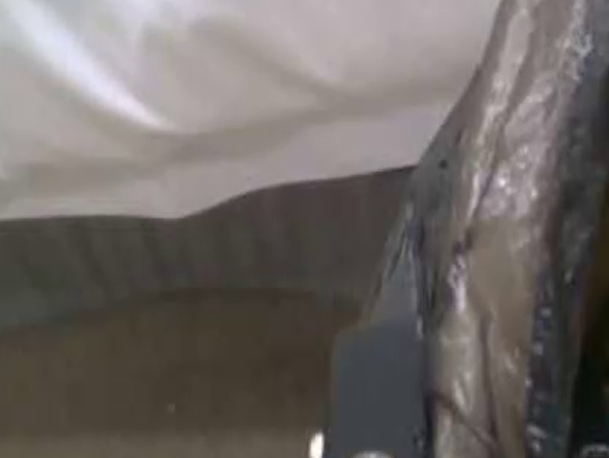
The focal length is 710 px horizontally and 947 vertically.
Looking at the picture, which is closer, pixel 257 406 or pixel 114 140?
pixel 114 140

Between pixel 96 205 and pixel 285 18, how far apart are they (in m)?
0.177

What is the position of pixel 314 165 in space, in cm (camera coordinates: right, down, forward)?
(0.7, -2.7, 41.5)

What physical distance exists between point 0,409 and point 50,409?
0.167 feet

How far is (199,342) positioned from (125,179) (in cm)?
29.3

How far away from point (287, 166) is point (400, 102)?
3.01 inches

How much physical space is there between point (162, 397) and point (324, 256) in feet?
0.616

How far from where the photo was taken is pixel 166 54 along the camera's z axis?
372 mm

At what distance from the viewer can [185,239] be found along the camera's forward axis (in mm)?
648

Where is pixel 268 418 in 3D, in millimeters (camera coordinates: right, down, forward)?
(-31, 128, 644)

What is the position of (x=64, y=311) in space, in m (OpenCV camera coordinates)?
(-0.229, 0.061, 0.714)

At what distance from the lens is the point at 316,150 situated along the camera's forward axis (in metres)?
0.406

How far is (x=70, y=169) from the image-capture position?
43.3 cm

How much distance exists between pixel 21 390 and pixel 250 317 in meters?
0.227

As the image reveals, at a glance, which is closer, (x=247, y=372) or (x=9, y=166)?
(x=9, y=166)

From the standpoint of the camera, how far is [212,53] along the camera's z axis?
36.7 cm

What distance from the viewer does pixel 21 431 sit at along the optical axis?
0.690 metres

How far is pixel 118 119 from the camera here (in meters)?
0.396

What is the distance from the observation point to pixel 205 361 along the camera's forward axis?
0.692m

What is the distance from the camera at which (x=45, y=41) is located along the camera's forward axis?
381 mm

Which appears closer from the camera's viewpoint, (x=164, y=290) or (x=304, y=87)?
(x=304, y=87)
